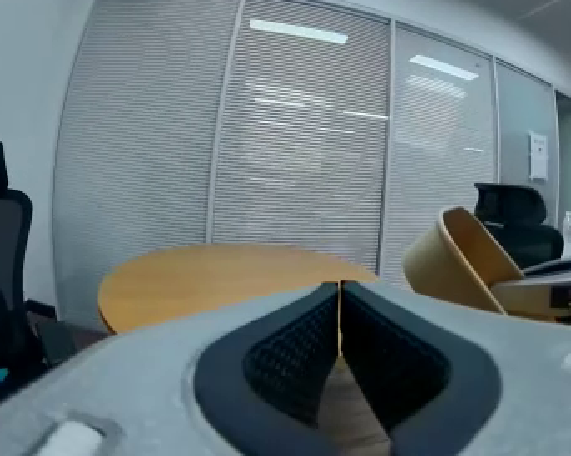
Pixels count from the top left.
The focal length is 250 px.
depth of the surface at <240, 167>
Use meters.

about 1.490 meters

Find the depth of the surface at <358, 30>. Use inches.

about 52.6 inches

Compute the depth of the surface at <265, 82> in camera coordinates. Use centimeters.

about 139.3 centimeters

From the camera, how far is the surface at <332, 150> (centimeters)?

about 150.3 centimeters

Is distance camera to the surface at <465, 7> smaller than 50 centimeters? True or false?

false

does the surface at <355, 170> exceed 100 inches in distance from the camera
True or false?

false

